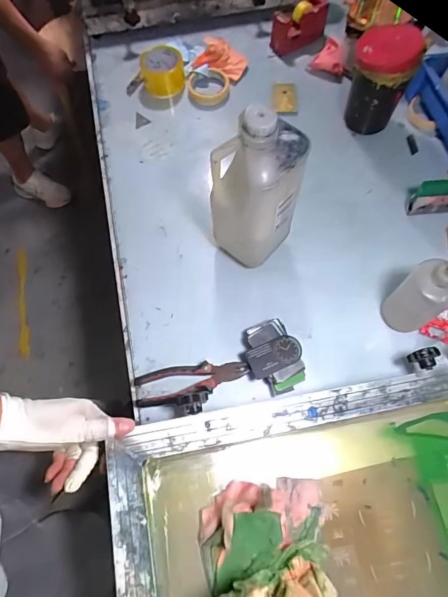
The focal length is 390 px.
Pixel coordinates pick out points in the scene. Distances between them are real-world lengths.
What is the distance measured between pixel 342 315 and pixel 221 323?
21.4 centimetres

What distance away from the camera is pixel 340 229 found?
30.34 inches

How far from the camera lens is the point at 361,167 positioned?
790 millimetres

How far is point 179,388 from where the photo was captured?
64.8cm

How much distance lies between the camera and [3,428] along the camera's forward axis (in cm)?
39.1

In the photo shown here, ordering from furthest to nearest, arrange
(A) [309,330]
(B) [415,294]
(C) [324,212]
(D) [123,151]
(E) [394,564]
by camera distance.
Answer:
1. (D) [123,151]
2. (C) [324,212]
3. (A) [309,330]
4. (B) [415,294]
5. (E) [394,564]

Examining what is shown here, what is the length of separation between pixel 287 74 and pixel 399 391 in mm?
775

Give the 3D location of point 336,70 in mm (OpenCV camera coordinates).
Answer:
(250, -506, 866)

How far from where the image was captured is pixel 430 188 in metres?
0.69

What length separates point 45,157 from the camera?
1.96 meters

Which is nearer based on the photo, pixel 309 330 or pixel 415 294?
pixel 415 294

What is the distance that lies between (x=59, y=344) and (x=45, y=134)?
3.286 ft

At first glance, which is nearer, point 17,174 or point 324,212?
point 324,212

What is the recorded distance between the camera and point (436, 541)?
0.45 m

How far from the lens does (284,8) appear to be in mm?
935

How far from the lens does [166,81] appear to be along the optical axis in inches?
35.19

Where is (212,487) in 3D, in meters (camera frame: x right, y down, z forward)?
(-0.013, 0.220, 0.454)

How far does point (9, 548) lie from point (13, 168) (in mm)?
1656

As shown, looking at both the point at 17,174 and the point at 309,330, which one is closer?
the point at 309,330

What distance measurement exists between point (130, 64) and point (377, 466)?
100.9 centimetres

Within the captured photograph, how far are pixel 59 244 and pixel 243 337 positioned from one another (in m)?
1.31

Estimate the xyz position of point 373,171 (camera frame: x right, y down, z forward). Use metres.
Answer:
(0.306, -0.258, 0.796)

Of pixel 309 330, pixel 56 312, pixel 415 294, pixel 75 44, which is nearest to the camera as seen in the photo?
pixel 415 294
